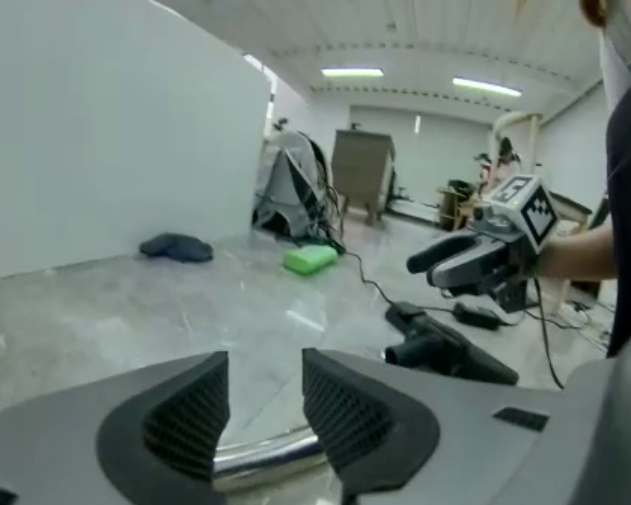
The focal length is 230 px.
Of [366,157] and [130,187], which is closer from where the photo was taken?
[130,187]

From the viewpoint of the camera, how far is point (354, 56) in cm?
353.4

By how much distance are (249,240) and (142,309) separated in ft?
1.599

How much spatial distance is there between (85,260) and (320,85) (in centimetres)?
635.6

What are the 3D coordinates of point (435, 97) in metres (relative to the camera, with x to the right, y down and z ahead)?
(2.925, -3.461, 4.501)

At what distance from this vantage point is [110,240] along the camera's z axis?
35.3 centimetres

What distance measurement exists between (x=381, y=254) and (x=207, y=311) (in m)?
0.825

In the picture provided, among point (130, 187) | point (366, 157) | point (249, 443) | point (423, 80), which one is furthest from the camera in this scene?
point (423, 80)

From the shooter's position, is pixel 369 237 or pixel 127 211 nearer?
pixel 127 211

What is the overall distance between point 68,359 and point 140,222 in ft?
1.157

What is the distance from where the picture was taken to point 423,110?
467.1 centimetres

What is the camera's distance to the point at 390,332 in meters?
0.403

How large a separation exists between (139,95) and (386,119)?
19.629 feet

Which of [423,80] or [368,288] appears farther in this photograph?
[423,80]

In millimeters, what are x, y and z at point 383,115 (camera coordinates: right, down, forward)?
(1767, -3287, 5089)

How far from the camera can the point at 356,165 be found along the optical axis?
1861 mm

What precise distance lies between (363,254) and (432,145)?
5.351 metres

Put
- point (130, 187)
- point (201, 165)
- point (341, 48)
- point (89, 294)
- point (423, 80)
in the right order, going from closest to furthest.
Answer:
1. point (89, 294)
2. point (130, 187)
3. point (201, 165)
4. point (341, 48)
5. point (423, 80)

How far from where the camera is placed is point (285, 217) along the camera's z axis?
0.889 meters

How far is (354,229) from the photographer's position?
5.034ft

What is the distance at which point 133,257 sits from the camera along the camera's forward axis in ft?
1.306

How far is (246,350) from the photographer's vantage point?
0.894ft

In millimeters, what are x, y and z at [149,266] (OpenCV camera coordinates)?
(-336, 32, 388)
